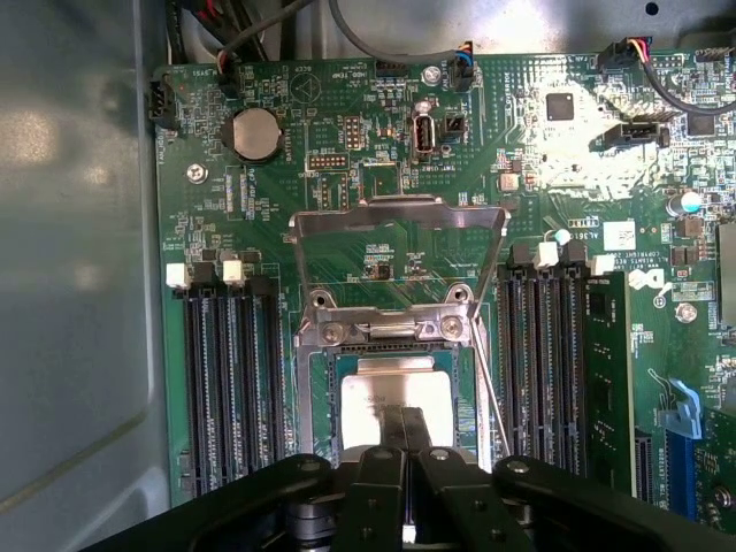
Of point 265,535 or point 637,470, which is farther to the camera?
point 637,470

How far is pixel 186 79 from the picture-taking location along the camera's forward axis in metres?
0.18

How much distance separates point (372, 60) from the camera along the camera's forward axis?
0.595 ft

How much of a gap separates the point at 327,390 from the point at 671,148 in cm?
17.1

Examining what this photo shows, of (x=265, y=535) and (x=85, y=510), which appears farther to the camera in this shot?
(x=85, y=510)

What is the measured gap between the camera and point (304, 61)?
0.18 meters

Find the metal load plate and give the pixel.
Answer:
[391,207]

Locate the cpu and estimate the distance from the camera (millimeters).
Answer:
(374,398), 174 millimeters

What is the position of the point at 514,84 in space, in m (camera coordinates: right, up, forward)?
(0.060, 0.080, 0.182)

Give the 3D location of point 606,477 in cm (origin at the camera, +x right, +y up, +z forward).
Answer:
(8.9, -7.3, 16.7)

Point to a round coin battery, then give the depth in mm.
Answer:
(255, 135), 175 mm

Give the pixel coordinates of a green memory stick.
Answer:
(606, 368)

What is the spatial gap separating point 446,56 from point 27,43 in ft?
0.42

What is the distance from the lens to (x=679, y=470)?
18.0cm

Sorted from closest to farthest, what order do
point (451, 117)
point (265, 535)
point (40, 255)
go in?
1. point (265, 535)
2. point (40, 255)
3. point (451, 117)

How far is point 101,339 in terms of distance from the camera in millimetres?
143

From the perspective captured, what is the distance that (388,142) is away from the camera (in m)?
0.18

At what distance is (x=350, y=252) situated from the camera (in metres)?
0.18

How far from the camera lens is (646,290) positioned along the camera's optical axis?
184 mm

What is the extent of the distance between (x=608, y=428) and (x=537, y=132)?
0.12m

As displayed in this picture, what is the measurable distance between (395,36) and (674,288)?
0.16m

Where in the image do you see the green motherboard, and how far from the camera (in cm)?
(344,102), 18.1 cm
